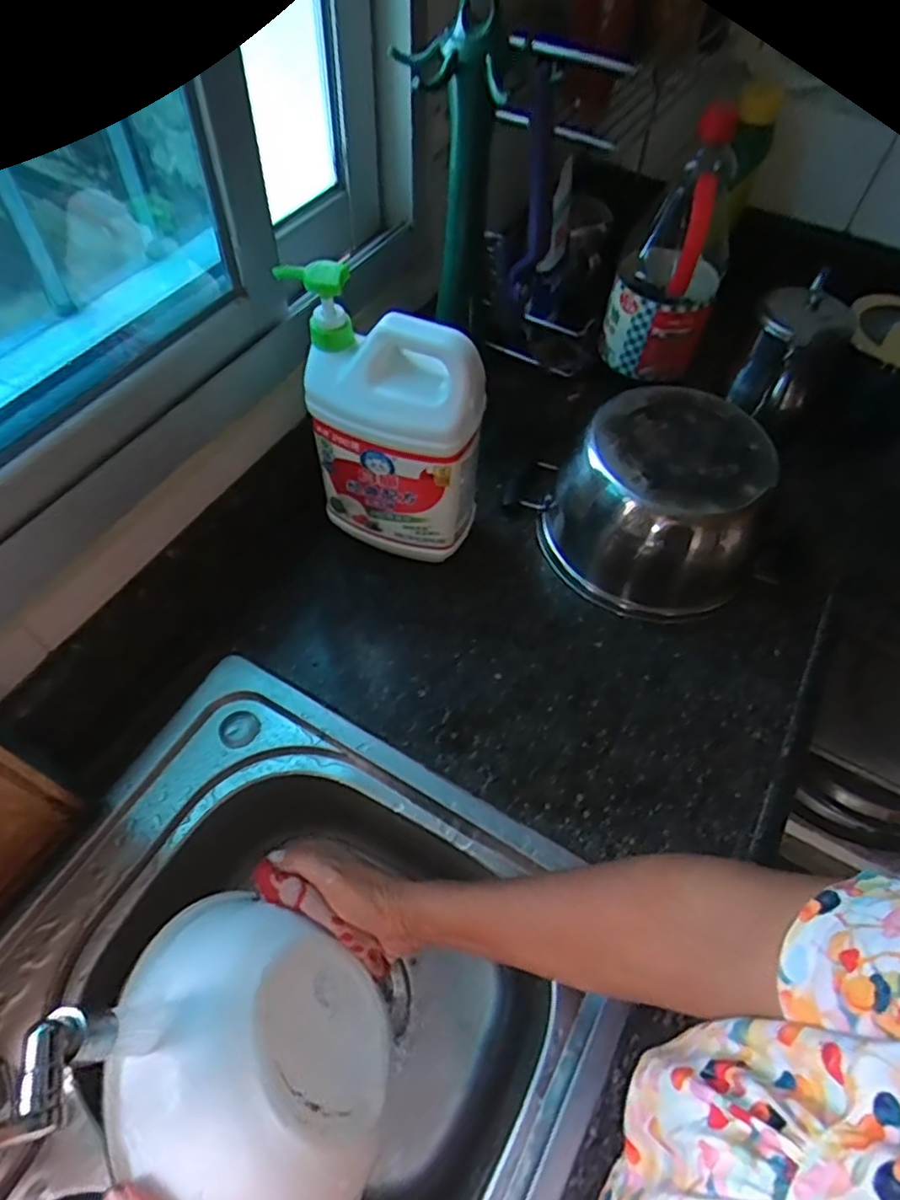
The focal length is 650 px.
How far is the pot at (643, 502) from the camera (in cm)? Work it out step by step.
Edges: (704, 392), (617, 612)
True size ≈ 23.0 cm
Apparent size = √((704 − 617)² + (612 − 392)²) = 237 px
Depth = focal length × true size ÷ apparent size = 650 × 23.0 ÷ 237 = 63.1 cm
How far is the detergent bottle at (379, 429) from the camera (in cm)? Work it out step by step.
Edges: (345, 260), (412, 560)
True size ≈ 27.2 cm
Apparent size = √((412 − 345)² + (560 − 260)²) = 307 px
Depth = focal length × true size ÷ apparent size = 650 × 27.2 ÷ 307 = 57.6 cm
